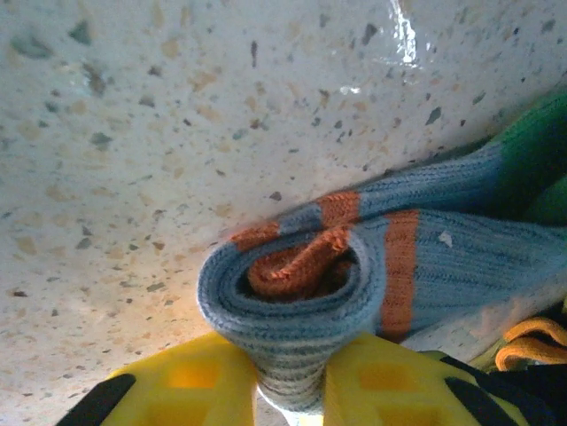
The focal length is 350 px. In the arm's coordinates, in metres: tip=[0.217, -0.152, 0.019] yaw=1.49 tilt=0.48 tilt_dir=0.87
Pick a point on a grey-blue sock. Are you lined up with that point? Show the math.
Grey-blue sock: pixel (452, 257)
Going straight down, the gripper lands at: (288, 339)
Error right in the image ~ 0.047 m
Error up in the image ~ 0.015 m
Image right, in the arm's axes = (cos(yaw), sin(yaw)) = (cos(1.49), sin(1.49)) = (0.081, 0.997)
Image up, in the arm's axes = (-sin(yaw), cos(yaw)) = (-0.997, 0.081)
Move = error right * image right + error up * image up = 0.047 * (0.081, 0.997) + 0.015 * (-0.997, 0.081) = (-0.011, 0.048) m
New position = tip + move = (0.217, -0.152) + (-0.011, 0.048) = (0.206, -0.104) m
Distance to move = sqrt((-0.011)**2 + 0.048**2) = 0.049 m
Lined up (within 0.02 m)? 0.049 >= 0.02, so no
